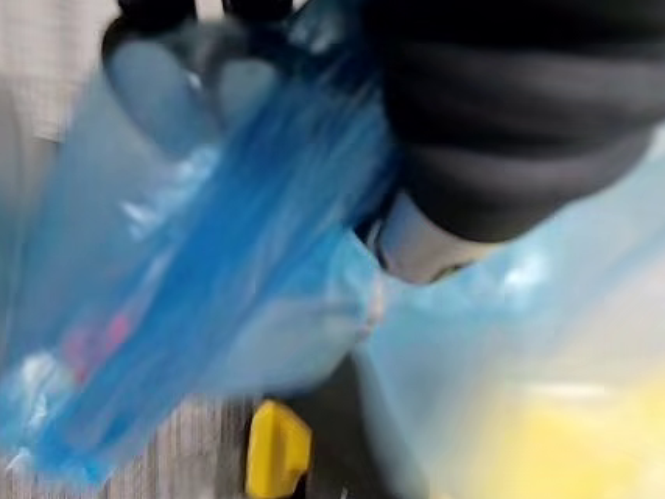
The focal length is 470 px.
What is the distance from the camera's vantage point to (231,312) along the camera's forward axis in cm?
10.4

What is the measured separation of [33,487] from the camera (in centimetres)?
57.9

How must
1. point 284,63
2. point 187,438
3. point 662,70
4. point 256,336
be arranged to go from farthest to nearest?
point 187,438
point 256,336
point 284,63
point 662,70

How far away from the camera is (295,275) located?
0.104 meters

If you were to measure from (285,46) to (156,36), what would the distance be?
0.090ft

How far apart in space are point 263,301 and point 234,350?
0.019 metres

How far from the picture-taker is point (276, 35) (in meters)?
0.080

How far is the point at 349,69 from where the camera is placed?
0.252ft

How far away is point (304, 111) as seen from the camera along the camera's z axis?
0.259 feet

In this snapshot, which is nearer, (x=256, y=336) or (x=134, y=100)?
(x=134, y=100)

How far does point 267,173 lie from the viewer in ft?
0.278

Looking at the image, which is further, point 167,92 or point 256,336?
point 256,336

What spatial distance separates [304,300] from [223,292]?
26mm

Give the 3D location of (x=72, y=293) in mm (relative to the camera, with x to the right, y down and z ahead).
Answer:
(-58, 10, 103)

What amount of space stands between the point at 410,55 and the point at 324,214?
0.040 metres

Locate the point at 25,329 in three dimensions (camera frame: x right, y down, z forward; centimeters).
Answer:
(-7.1, 1.9, 10.8)

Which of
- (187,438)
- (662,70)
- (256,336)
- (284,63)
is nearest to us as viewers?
(662,70)

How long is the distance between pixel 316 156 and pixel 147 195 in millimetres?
35

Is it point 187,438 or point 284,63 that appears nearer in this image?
point 284,63

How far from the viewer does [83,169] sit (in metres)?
0.094

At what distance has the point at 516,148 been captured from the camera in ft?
0.189

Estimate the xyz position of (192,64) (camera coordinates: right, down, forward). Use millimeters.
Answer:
(-25, -33, 83)

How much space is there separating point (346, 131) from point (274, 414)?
1.912ft
